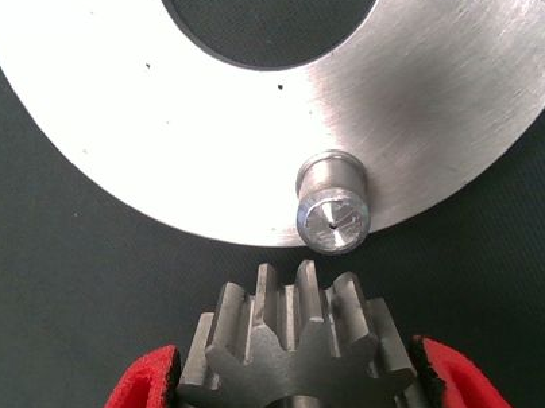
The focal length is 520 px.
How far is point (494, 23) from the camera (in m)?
0.11
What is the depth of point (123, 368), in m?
0.16
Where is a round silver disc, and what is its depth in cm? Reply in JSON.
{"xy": [476, 26], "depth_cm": 10.7}
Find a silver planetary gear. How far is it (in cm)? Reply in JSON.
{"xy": [300, 392], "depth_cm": 8.0}
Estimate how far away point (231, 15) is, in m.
0.12
